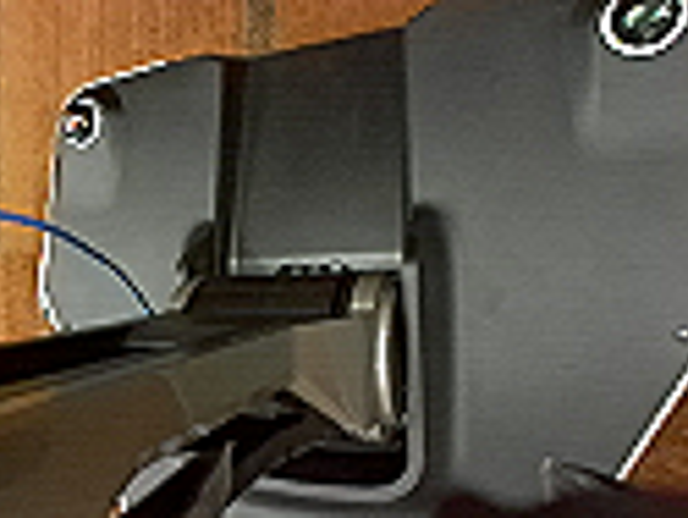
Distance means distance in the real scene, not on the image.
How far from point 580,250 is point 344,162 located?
0.709 ft

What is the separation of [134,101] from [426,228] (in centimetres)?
35.1

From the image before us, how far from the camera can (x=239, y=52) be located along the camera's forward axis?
789 mm

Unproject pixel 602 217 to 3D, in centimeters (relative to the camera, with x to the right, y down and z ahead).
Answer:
(18.8, -3.0, 37.3)

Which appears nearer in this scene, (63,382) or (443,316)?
(63,382)

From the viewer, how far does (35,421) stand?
129mm

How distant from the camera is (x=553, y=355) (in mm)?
370

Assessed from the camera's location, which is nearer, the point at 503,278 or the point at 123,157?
the point at 503,278

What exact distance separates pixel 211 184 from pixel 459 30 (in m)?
0.26

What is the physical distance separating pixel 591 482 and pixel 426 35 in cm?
39.0

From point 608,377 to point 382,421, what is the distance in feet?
0.54

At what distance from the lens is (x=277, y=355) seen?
249mm

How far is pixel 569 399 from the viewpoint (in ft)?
1.19

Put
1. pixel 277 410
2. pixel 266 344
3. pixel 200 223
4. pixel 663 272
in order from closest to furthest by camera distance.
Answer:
pixel 266 344 < pixel 277 410 < pixel 663 272 < pixel 200 223

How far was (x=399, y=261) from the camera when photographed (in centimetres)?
43.4

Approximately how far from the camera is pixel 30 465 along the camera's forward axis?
127 millimetres

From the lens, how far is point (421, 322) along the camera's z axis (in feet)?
1.19

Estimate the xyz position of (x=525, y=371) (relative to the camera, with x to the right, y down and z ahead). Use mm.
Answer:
(132, 83, 372)

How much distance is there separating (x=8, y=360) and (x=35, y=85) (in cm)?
97.6

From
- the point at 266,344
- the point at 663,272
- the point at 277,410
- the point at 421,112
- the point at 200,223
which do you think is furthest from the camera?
the point at 200,223

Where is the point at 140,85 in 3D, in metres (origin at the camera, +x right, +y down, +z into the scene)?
(-0.220, -0.188, 0.527)

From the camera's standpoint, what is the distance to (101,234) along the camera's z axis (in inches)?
21.07
